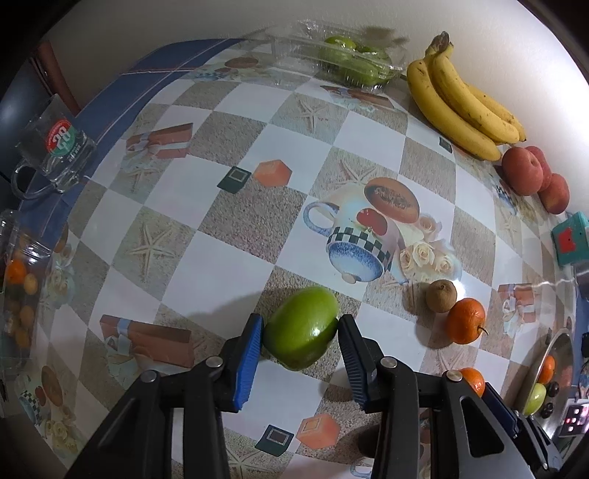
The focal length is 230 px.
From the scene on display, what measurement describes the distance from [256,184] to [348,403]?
182mm

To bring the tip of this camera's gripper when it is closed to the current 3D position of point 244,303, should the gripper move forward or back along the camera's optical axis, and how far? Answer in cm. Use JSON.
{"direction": "forward", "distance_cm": 1.9}

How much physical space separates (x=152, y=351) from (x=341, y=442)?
0.155 meters

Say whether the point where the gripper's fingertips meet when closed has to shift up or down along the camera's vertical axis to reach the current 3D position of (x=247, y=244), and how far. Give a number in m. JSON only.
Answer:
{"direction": "up", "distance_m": 0.046}

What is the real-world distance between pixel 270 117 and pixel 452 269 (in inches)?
8.89

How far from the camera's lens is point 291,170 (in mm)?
180

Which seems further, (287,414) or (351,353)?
(287,414)

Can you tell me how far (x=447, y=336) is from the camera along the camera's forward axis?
0.151 metres

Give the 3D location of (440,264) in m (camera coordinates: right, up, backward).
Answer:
(0.122, -0.004, -0.166)

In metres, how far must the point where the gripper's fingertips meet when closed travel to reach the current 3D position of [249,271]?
0.050

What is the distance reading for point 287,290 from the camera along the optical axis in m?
0.154

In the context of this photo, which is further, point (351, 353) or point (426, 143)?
point (426, 143)

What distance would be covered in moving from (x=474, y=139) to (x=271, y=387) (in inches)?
13.48

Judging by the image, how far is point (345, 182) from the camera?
0.180 m

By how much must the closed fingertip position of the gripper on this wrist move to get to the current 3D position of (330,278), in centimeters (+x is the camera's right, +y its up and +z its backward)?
(2.3, 2.1, -2.8)

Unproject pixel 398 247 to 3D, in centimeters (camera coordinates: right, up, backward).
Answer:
(8.0, 1.0, -16.8)

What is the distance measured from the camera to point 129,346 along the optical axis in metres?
0.131

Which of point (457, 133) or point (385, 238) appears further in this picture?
point (457, 133)

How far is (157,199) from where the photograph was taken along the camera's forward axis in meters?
0.166

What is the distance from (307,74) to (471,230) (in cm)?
27.7

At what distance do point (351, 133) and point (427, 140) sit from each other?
9.8 cm

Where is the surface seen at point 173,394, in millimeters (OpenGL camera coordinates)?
(-44, -48, -61)

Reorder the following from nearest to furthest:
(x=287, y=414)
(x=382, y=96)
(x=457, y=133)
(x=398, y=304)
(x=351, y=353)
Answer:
1. (x=351, y=353)
2. (x=287, y=414)
3. (x=398, y=304)
4. (x=457, y=133)
5. (x=382, y=96)

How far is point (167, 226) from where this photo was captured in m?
0.161

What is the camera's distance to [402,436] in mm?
41

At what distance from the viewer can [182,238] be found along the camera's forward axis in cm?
15.9

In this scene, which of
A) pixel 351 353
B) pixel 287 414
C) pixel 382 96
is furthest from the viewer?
pixel 382 96
